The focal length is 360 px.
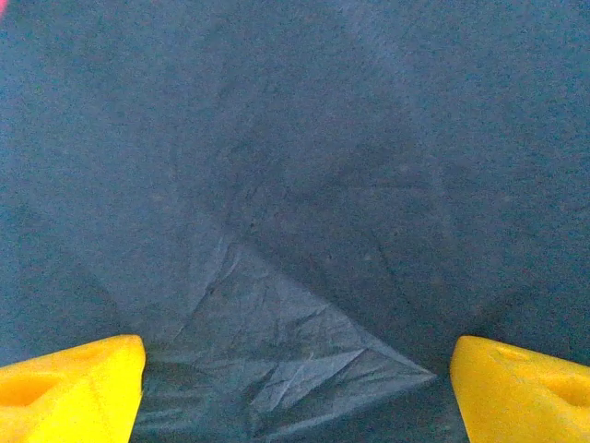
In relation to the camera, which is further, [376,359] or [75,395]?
[376,359]

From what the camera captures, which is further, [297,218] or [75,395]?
[297,218]

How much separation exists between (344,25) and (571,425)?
9.1cm

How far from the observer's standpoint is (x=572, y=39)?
7.7cm

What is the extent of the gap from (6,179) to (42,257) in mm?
22

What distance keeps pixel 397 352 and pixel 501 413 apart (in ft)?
0.087

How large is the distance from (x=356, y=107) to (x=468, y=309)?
0.058m

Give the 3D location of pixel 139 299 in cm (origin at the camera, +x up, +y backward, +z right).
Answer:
(-2.2, -9.8, -4.4)

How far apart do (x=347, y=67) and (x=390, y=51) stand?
0.43 inches

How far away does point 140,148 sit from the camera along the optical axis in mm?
98

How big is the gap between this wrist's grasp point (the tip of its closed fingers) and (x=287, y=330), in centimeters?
0.7

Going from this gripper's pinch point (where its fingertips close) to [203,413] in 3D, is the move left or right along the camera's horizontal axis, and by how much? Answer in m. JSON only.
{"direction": "left", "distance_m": 0.027}

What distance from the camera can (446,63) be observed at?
0.083 meters

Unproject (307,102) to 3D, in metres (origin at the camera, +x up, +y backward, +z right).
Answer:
(0.029, -0.091, 0.002)

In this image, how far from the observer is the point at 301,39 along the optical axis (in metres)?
0.090

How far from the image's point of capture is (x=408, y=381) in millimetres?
93

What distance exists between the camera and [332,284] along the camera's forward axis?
9.3 centimetres

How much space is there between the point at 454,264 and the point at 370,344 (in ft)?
0.097

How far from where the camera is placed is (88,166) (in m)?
0.098

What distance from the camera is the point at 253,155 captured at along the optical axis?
0.309 feet

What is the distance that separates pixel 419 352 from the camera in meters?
0.093

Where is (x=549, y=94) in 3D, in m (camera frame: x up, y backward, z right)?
(0.028, -0.080, 0.056)

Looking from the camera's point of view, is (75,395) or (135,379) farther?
(135,379)

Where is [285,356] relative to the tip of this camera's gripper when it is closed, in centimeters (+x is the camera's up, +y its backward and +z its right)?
(-0.1, -0.2, -0.4)
